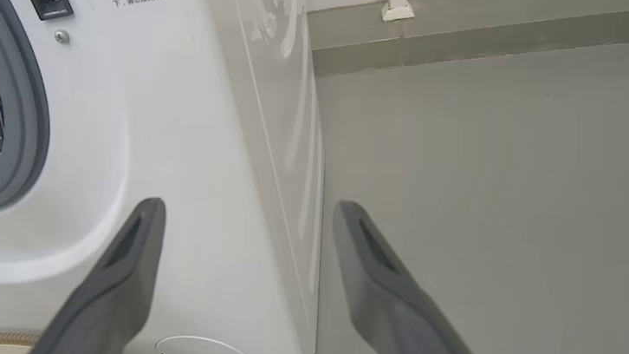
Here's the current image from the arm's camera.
> I need the actual distance from the surface at 273,298 to the surface at 611,281, not the on-screen one. [centimeters] Answer in a sentence.
The distance of the surface at 273,298 from the surface at 611,281 is about 43.7 cm.
> Report the point-to-point distance between the surface at 199,254 and the surface at 612,88. [centimeters] Answer in a sentence.
distance from the surface at 199,254 to the surface at 612,88 is roughly 85.8 cm
> Find out if the surface at 437,67 is farther than 200 cm from the camera
no
> Distance between the surface at 437,67 and the surface at 604,348 please
[centimeters] Reply in plain English.
Straight-line distance, the surface at 437,67 to the surface at 604,348: 65.0 cm.
> How far back from the lens is the surface at 612,88, in centimeters? Answer in a sentence.
From where the picture was taken, the surface at 612,88 is about 86.3 cm away.
> Is the surface at 276,33 less than 57 cm from the camera?
yes
> What's the distance from my viewpoint to the surface at 199,254, in centimeters? Answer in a sentence.
From the viewpoint of this photo, the surface at 199,254 is 32.4 cm away.
> From the camera's point of view, is the surface at 604,348 or the surface at 273,298 farther away? Answer in a sentence.
Ranking the surface at 273,298 and the surface at 604,348 by depth, the farther comes out as the surface at 604,348.
